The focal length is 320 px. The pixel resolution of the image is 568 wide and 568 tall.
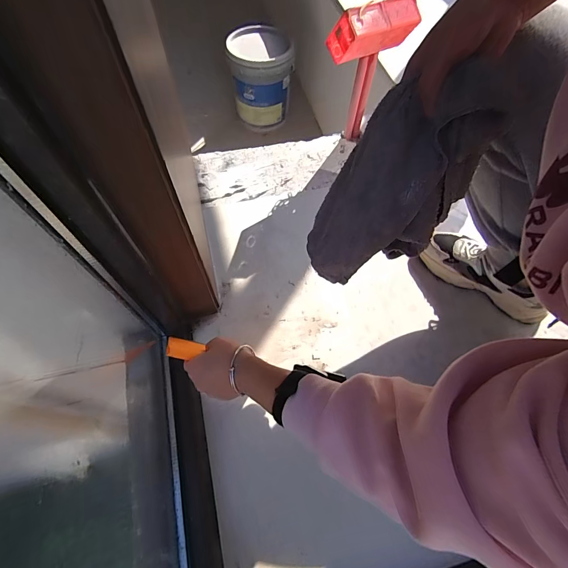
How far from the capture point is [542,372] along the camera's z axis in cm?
18.0

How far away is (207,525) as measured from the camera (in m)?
0.444

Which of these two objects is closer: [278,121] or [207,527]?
[207,527]

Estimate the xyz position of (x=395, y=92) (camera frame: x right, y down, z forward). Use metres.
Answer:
(0.107, -0.184, 0.310)

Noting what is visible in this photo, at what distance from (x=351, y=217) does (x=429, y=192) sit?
0.081m

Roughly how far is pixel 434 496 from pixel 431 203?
0.862ft

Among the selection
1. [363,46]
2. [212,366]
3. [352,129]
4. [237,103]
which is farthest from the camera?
[237,103]

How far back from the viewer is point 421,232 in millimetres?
354

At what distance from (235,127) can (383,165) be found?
1690mm

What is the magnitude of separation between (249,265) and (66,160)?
42.4cm

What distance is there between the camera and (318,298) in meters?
0.629

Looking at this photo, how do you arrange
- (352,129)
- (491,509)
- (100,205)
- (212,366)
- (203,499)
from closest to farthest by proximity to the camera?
(491,509), (100,205), (212,366), (203,499), (352,129)

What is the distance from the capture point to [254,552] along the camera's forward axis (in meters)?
0.453

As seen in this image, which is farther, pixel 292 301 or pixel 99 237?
pixel 292 301

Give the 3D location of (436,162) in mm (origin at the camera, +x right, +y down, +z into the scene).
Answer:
(147, -117, 312)

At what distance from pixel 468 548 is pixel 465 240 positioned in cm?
55.4

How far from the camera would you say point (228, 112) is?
1.769 meters

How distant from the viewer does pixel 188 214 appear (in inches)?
29.22

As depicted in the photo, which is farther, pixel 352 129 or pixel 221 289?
pixel 352 129

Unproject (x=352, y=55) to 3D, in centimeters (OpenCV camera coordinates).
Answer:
(13.3, -44.2, 62.7)

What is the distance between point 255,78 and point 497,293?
4.414 feet

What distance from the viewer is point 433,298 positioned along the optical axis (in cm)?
63.7

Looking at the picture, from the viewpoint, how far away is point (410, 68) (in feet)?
1.047
